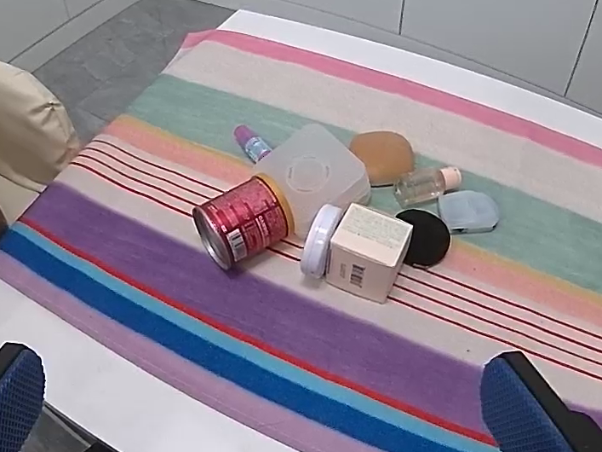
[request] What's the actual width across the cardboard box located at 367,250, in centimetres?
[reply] 5
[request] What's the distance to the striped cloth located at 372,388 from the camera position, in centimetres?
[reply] 35
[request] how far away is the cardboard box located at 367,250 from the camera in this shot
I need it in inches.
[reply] 14
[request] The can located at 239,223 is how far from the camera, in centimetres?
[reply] 39
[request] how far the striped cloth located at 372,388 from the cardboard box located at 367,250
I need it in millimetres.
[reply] 99
